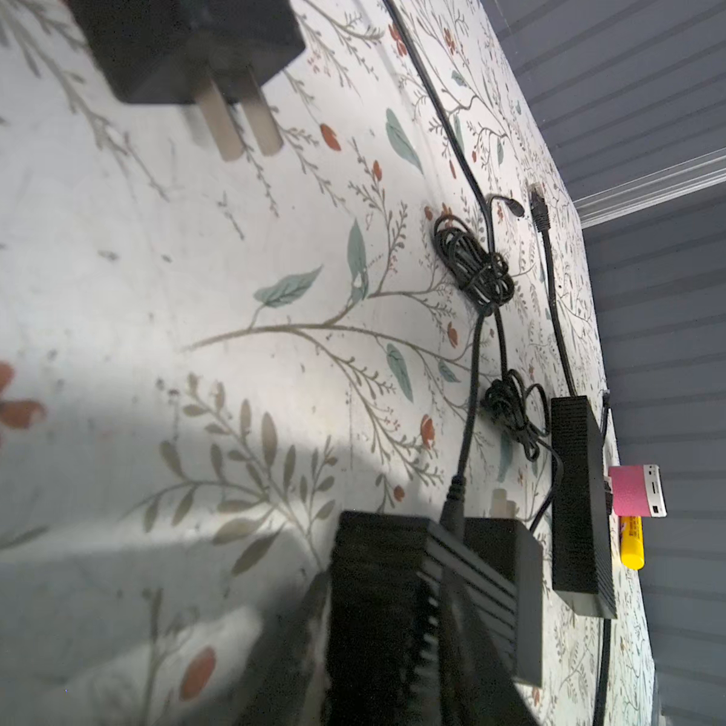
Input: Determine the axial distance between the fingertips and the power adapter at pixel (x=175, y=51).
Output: 1.0 in.
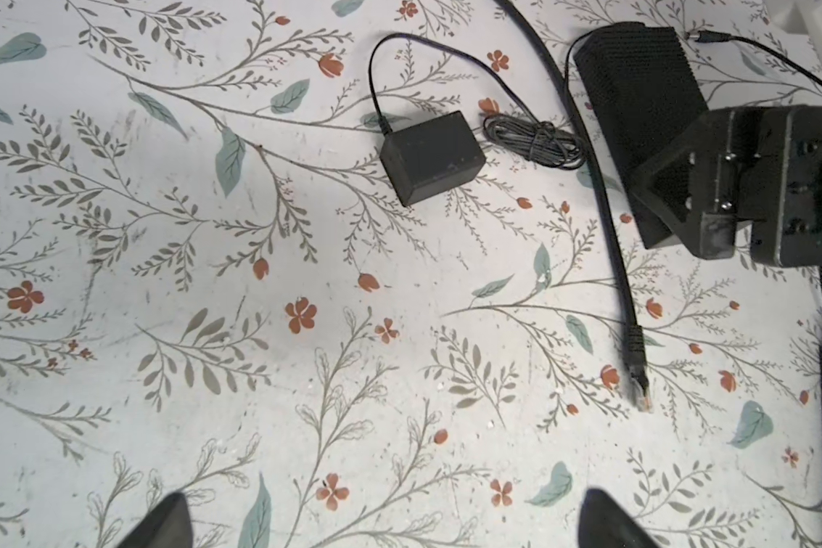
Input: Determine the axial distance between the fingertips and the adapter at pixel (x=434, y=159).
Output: 7.8 in.
